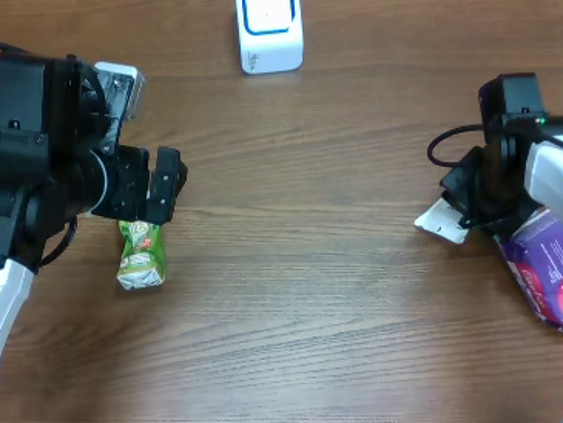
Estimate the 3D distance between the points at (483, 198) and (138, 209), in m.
0.404
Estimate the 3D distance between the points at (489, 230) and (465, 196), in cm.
5.3
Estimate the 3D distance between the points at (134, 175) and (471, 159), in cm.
43.7
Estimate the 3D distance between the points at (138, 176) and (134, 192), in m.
0.014
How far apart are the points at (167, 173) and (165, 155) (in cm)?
1.7
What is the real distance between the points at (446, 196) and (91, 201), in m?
0.469
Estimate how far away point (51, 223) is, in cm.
47.0
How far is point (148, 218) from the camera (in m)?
0.620
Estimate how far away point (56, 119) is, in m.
0.501
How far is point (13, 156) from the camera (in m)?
0.486
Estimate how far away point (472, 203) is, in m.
0.814
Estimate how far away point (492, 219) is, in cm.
81.6
